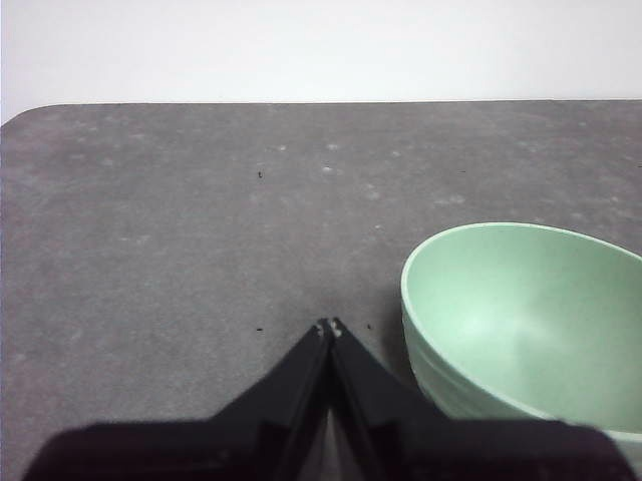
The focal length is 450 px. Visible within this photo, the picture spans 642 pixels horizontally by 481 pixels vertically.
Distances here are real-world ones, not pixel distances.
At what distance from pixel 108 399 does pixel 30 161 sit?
0.395m

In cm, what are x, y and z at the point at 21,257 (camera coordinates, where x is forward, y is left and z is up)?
(36.8, 24.7, -1.3)

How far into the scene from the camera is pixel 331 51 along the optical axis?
2.409ft

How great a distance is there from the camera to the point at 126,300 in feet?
1.070

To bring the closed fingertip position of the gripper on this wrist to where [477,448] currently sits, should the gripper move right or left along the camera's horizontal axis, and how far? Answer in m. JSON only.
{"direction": "right", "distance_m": 0.017}

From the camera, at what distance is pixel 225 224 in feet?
1.373

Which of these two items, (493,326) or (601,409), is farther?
(493,326)

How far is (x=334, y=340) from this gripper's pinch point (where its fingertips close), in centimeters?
1.9

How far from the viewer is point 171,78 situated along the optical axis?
2.387 ft

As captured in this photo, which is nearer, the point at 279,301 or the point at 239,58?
the point at 279,301

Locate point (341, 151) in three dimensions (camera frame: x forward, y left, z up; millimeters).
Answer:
(583, -16, 115)

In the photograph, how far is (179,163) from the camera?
53.7cm

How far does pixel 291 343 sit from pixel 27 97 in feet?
2.217

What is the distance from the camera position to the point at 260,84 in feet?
2.461

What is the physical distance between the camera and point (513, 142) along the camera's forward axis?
628 millimetres

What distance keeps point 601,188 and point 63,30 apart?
0.751 m

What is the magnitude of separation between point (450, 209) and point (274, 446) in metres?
0.418

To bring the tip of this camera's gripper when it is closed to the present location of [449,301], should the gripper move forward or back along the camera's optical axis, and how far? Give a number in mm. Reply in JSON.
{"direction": "forward", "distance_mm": 143}

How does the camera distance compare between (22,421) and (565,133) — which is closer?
(22,421)

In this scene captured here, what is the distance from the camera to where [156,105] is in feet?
2.400

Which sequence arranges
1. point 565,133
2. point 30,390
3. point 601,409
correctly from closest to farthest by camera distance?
point 601,409, point 30,390, point 565,133

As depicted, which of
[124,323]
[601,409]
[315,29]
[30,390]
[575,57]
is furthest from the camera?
[575,57]

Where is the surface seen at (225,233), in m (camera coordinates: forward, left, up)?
(0.406, 0.092, 0.006)

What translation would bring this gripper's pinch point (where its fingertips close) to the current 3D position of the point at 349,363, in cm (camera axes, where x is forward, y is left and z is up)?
(-3.2, -0.5, 0.0)

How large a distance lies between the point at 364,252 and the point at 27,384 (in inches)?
9.83

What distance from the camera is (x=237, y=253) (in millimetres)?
380

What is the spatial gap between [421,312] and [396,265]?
0.124m
